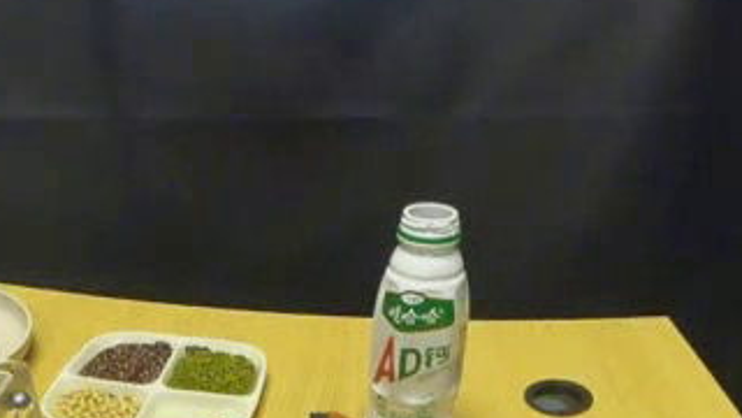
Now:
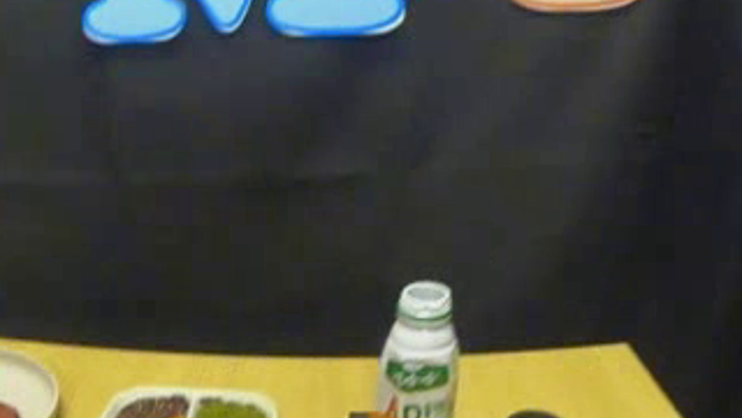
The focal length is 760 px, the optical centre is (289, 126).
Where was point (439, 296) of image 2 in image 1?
[445, 216]
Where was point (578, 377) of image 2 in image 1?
[611, 349]
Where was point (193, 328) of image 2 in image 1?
[194, 278]
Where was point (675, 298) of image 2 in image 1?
[722, 267]
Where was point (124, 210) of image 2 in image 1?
[129, 150]
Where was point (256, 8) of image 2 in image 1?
out of view
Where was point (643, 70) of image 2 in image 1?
[686, 15]
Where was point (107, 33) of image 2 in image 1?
out of view
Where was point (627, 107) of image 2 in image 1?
[668, 54]
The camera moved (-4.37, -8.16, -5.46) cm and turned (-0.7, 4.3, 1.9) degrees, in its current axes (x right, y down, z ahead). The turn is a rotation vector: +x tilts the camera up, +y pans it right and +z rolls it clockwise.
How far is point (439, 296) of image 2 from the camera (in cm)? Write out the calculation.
In image 1: (445, 216)
Lens distortion: too large to triangulate
Depth by eye ~ 50.7 cm
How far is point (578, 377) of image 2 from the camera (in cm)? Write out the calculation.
In image 1: (611, 349)
Lens distortion: too large to triangulate
Depth by eye ~ 69.6 cm
